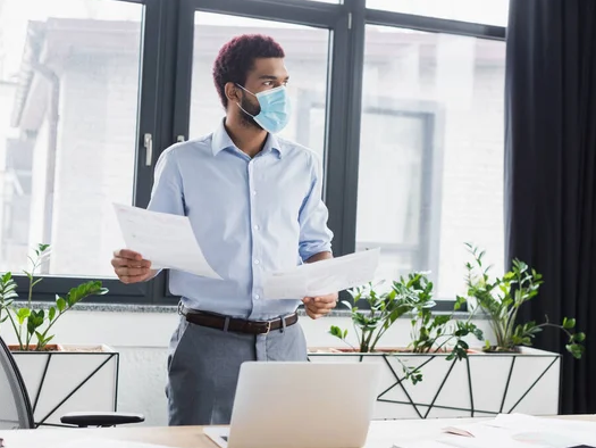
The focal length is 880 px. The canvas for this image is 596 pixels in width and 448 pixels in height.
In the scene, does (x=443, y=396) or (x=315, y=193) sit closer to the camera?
(x=315, y=193)

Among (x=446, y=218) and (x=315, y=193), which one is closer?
(x=315, y=193)

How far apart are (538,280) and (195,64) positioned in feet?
5.42

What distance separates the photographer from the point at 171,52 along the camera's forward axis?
336 cm

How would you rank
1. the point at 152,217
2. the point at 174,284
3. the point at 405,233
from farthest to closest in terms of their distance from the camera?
the point at 405,233, the point at 174,284, the point at 152,217

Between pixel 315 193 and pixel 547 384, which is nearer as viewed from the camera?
pixel 315 193

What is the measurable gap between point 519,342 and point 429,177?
81 cm

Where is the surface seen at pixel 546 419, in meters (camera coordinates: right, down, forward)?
(0.57, 0.44, 1.98)

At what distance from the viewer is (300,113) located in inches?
141

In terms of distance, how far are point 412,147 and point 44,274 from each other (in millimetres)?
1615

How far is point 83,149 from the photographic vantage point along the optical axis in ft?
10.8

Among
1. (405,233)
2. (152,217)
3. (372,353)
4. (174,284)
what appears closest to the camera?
(152,217)

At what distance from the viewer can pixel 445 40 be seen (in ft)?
12.6

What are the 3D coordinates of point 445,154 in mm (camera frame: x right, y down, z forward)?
(649, -307, 3839)

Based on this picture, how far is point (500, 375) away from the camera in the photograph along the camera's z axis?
3.29 metres

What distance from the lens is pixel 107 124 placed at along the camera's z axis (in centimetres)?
333

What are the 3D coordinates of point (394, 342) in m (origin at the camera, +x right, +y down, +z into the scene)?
(0.39, 0.48, 3.53)

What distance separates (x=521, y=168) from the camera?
367cm

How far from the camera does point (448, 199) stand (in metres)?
3.84

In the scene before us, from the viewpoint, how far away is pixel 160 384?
3248mm

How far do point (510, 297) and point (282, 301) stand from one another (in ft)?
5.10

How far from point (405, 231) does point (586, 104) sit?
97 centimetres

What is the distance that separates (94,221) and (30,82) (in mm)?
559
